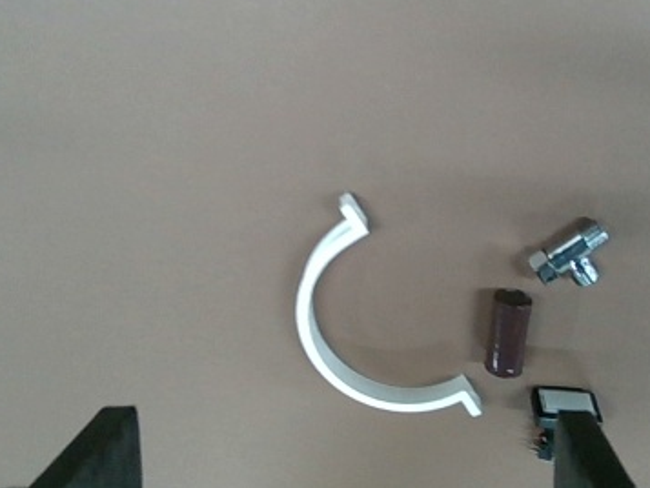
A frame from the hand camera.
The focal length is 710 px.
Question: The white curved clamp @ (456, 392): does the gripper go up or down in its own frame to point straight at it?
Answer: Down

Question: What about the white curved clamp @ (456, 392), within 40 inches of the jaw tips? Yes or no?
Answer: Yes

